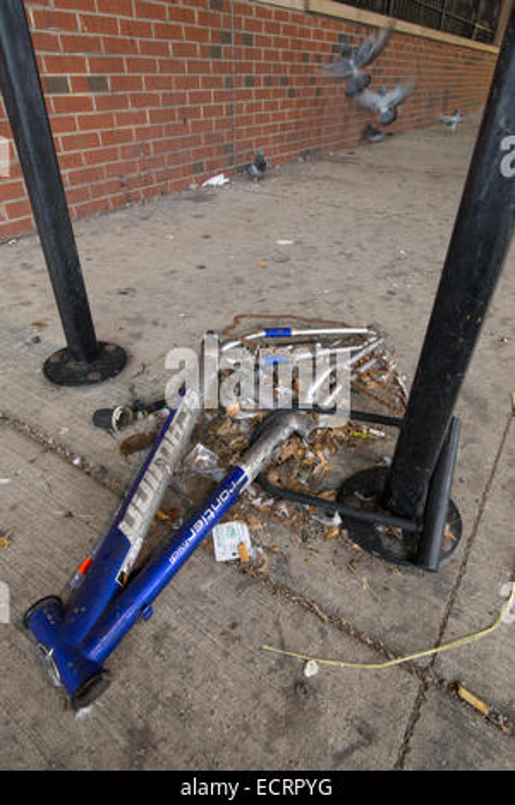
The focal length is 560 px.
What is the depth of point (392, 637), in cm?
83.7
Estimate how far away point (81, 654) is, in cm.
76.6
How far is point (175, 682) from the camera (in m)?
0.783
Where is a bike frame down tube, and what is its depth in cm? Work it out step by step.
Location: (146, 581)
Opposite edges: (54, 670), (304, 416)
Apparent size = sqrt((304 - 54)^2 + (670 - 416)^2) = 356 px
Real size: about 51.6 cm
Distance from the camera = focal length * real size / apparent size = 560 * 51.6 / 356 = 81.2 cm
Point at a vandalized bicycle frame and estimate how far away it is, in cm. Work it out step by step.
Location: (124, 541)
Opposite edges: (48, 671), (340, 328)
Apparent size = sqrt((340 - 48)^2 + (671 - 328)^2) = 450 px
Real size: about 66.7 cm
Distance from the camera = focal length * real size / apparent size = 560 * 66.7 / 450 = 83.0 cm
